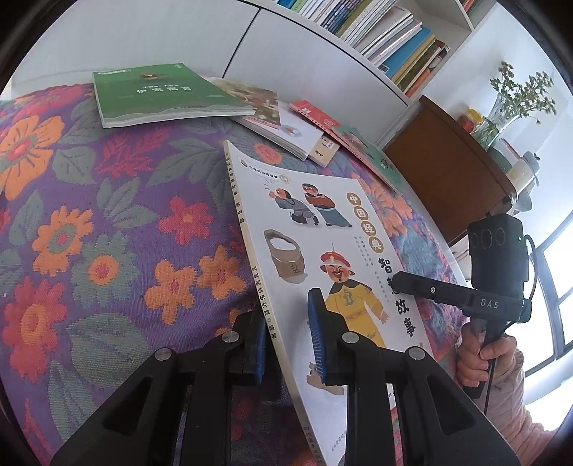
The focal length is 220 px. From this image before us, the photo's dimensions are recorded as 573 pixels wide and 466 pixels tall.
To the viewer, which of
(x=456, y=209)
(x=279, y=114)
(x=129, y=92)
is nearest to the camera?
(x=129, y=92)

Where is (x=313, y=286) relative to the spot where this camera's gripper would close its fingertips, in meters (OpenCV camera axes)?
(0.019, -0.004, 0.011)

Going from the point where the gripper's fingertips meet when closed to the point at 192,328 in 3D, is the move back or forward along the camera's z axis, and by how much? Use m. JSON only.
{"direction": "back", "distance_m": 0.039}

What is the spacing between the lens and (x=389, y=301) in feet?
0.57

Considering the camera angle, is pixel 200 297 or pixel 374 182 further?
pixel 374 182

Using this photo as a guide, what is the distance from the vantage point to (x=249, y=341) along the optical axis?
0.08m

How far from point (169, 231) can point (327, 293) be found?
0.11 metres

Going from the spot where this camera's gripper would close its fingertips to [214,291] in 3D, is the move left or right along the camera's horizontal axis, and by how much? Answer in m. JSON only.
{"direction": "left", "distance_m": 0.036}

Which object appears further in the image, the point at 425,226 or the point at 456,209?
the point at 456,209

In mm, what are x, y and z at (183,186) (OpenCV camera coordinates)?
(-69, -36, 138)

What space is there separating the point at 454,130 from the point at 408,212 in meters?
0.34

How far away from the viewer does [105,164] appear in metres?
0.11

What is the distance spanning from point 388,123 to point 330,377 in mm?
678

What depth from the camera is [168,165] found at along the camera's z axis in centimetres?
14.1

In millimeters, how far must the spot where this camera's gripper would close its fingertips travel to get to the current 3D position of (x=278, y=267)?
18

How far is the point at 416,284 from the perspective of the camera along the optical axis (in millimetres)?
169

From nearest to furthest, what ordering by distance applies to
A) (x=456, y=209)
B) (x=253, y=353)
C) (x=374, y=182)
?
(x=253, y=353) → (x=374, y=182) → (x=456, y=209)

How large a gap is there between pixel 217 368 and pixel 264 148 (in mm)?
208

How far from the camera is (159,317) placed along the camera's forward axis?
0.09m

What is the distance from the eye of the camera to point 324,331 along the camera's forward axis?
0.09 m

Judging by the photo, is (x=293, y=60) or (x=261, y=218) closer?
(x=261, y=218)

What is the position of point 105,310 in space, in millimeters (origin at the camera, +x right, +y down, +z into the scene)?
(-82, 33, 72)

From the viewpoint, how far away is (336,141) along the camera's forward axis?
33.2 cm

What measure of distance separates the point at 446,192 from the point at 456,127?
0.18 meters

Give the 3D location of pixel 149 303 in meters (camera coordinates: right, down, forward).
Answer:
(-0.064, 0.030, 0.087)

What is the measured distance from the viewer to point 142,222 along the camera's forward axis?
0.354ft

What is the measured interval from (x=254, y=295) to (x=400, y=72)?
66.6 centimetres
